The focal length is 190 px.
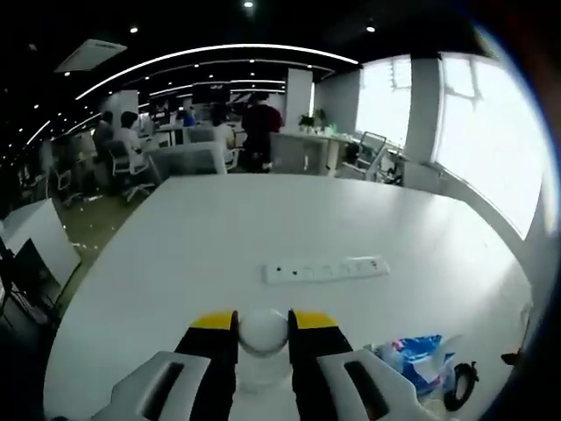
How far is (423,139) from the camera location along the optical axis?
1.879 metres

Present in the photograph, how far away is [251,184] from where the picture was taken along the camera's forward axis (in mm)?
708

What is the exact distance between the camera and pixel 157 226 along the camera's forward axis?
19.08 inches

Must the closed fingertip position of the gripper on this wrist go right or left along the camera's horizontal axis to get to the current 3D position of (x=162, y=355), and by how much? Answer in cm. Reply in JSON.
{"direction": "left", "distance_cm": 4.2}

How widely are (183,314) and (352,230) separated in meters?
0.448

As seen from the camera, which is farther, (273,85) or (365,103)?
(273,85)

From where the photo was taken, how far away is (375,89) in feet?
9.036

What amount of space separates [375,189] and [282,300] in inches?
25.11

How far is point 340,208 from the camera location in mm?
564

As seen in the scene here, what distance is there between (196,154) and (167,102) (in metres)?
4.119

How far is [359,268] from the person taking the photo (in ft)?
1.184

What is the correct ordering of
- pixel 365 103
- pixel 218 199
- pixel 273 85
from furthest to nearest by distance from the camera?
1. pixel 273 85
2. pixel 365 103
3. pixel 218 199

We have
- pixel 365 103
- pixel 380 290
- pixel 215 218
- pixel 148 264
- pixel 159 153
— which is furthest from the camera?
pixel 365 103

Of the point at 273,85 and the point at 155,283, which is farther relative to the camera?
the point at 273,85

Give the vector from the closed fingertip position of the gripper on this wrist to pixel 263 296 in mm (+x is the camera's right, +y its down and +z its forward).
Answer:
(-16, 84, 193)

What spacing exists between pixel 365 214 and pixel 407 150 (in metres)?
2.784

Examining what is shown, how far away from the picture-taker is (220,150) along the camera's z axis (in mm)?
812

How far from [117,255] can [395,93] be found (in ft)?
13.460

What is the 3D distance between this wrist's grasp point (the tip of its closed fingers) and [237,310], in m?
0.205

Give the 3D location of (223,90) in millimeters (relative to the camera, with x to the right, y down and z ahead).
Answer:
(-893, -2347, 2644)

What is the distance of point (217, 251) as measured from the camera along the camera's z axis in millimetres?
410

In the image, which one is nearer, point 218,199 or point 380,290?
point 380,290

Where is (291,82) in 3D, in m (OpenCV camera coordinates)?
(0.481, -3.770, 3.965)

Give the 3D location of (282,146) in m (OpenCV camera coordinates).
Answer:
(0.074, -0.620, 1.456)

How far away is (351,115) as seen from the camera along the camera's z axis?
3.721 m

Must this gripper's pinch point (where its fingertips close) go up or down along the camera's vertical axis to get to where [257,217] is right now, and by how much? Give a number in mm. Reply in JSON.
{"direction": "up", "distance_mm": 63}

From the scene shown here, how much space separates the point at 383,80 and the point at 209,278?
14.236ft
